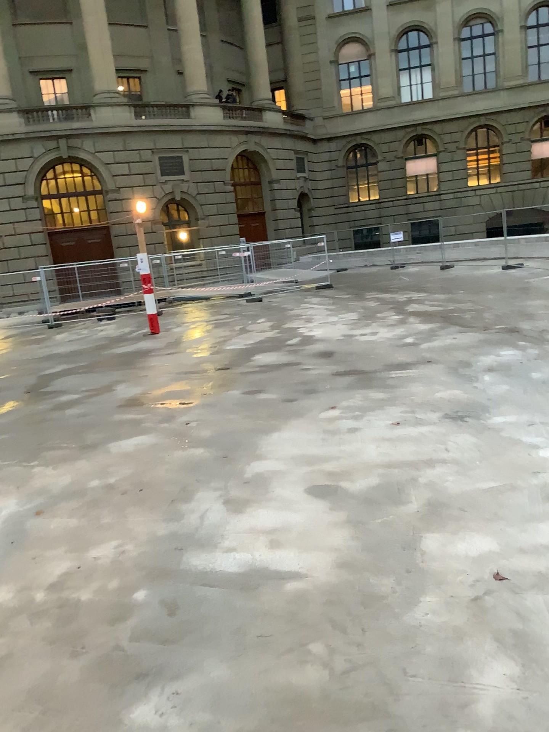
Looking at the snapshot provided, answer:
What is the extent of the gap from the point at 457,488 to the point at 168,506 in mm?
2028

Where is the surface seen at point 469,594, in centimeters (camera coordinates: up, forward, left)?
(-117, 299, -97)

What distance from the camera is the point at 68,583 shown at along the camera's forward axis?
11.7 feet

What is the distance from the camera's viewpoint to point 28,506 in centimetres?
464

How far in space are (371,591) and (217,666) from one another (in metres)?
0.87

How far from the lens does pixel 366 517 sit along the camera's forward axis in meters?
3.87

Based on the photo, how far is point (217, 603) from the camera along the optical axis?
10.5 feet

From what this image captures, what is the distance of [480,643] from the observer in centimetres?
268

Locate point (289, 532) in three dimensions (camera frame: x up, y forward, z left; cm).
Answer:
(-110, 383, -10)

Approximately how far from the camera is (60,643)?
304cm

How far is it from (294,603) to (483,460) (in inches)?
79.1

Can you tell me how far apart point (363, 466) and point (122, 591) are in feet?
6.63

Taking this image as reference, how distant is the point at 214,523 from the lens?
4062 millimetres

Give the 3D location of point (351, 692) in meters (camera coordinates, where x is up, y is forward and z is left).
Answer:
(-1.38, 2.50, -0.32)

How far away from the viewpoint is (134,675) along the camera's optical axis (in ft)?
9.06

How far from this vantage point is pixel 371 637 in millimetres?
2807
